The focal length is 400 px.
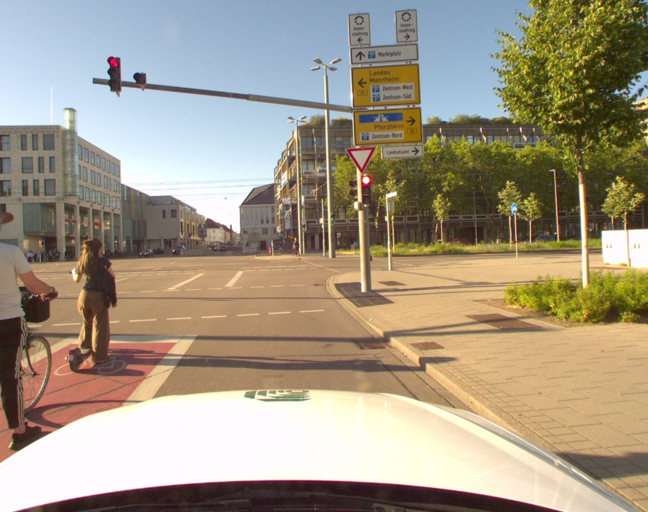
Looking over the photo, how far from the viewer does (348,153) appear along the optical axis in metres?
11.4

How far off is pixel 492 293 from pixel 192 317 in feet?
22.8

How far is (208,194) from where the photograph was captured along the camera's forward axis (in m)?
32.7

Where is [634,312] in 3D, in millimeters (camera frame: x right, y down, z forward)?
(4956, 884, 7207)

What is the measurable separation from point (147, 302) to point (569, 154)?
9560mm

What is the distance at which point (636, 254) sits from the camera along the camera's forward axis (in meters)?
16.7

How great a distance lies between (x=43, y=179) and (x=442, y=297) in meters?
66.2

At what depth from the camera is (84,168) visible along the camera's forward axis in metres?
65.0

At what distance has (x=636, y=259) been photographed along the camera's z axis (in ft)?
55.1

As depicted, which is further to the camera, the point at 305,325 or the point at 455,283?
the point at 455,283

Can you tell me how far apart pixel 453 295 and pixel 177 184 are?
1113 inches

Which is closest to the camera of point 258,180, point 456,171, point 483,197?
point 258,180

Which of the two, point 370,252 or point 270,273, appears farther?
point 370,252

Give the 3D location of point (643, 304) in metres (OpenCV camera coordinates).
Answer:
(5.06, 0.75, 7.17)

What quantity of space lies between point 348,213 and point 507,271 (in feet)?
157

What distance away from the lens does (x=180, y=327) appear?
6.90 metres

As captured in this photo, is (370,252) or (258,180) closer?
(370,252)

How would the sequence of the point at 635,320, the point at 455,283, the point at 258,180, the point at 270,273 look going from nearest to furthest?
1. the point at 635,320
2. the point at 455,283
3. the point at 270,273
4. the point at 258,180

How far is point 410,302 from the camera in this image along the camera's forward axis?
917 centimetres

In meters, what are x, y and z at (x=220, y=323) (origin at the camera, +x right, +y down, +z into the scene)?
(-1.97, 1.25, 7.35)

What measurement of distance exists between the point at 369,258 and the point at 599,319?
21459mm

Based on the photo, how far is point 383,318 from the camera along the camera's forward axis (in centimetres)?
773

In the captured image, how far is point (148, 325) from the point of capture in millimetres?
6877
